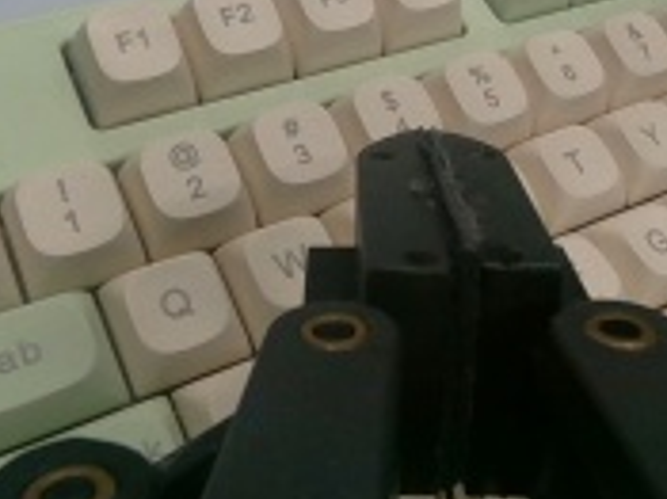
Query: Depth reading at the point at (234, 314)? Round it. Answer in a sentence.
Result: The point at (234, 314) lies at roughly 5 inches from the camera.
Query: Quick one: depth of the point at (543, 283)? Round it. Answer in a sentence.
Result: The point at (543, 283) is at a depth of 3 inches.
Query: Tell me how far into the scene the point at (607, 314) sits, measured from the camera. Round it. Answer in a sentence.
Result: The distance between the lens and the point at (607, 314) is 3 inches.
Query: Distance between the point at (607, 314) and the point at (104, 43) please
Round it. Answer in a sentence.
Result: The vector from the point at (607, 314) to the point at (104, 43) has a length of 4 inches.
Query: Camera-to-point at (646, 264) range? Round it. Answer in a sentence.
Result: The distance from the camera to the point at (646, 264) is 5 inches.
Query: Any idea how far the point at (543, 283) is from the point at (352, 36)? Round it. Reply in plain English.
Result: Straight-line distance, the point at (543, 283) to the point at (352, 36): 3 inches.
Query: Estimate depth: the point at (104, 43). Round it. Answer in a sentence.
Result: The point at (104, 43) sits 5 inches from the camera.
